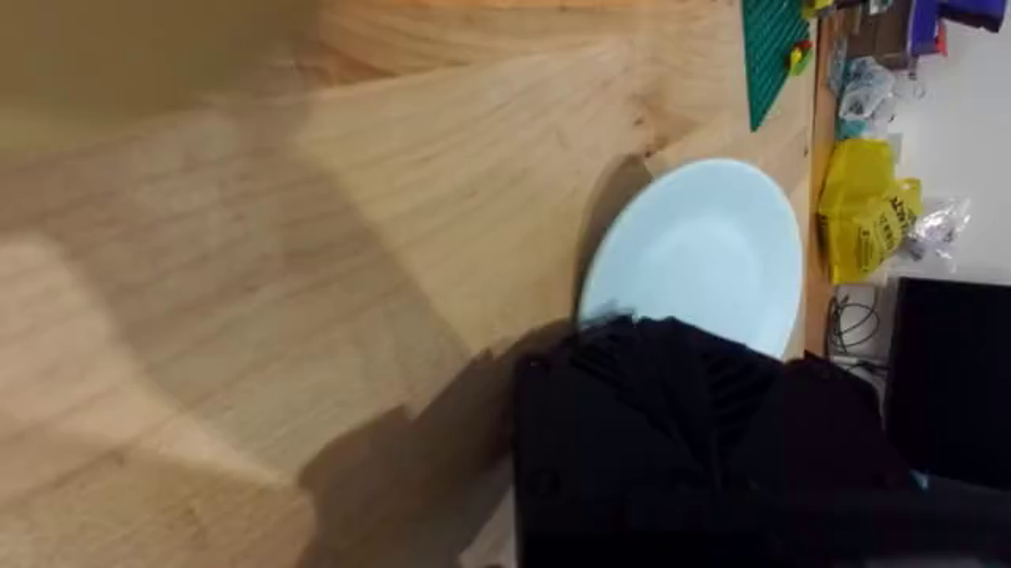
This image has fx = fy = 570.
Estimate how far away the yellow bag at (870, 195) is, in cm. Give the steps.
True span ≈ 36.0 cm
Edge pixels: (870, 141), (870, 272)
Span in the image = 272 - 141 = 131 px
Distance from the camera = focal length × true span / span in the image = 570 × 36.0 / 131 = 156.6 cm
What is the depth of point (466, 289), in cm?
14.9
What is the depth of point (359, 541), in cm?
12.7
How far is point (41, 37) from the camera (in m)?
0.074
